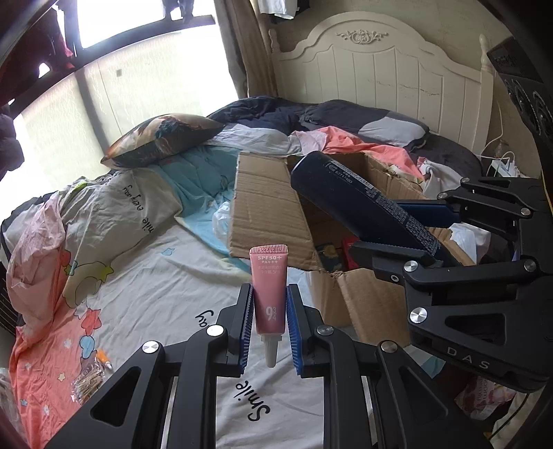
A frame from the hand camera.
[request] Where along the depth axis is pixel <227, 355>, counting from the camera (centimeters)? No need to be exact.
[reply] approximately 7 cm
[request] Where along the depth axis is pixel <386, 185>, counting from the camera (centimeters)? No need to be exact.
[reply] approximately 32 cm
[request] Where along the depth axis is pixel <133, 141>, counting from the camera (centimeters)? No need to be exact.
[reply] approximately 50 cm
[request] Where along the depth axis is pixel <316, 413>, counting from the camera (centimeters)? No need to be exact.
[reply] approximately 20 cm
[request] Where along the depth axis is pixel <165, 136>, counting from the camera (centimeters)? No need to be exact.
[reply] approximately 53 cm
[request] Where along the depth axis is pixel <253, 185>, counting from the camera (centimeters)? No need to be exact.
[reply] approximately 25 cm
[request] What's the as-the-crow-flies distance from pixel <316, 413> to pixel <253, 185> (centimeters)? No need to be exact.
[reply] approximately 31 cm
